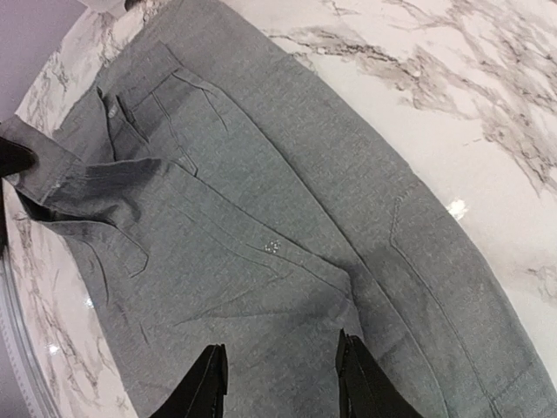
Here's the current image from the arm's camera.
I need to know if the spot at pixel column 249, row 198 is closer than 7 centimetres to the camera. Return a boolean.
False

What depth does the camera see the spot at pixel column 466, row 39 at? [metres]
0.146 metres

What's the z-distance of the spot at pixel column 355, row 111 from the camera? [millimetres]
168 millimetres

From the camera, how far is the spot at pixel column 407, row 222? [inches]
5.4 inches

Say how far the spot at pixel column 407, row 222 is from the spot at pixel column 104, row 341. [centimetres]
25.3 centimetres

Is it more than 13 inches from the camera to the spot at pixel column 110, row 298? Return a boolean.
False

